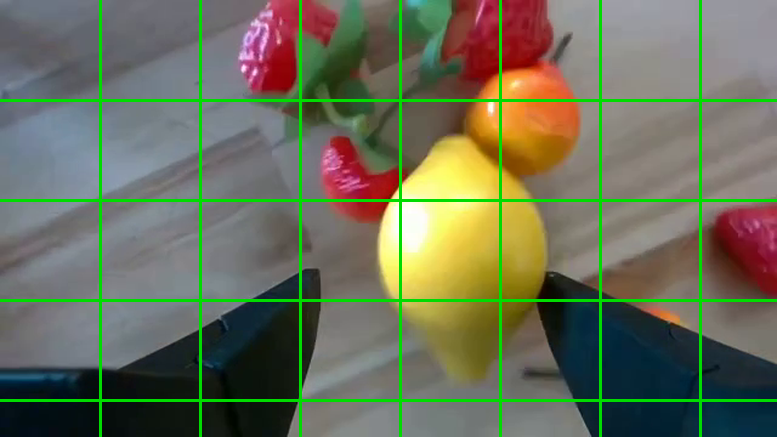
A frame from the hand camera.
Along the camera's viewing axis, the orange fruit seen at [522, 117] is 98 millimetres out.
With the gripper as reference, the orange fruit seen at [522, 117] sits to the right.
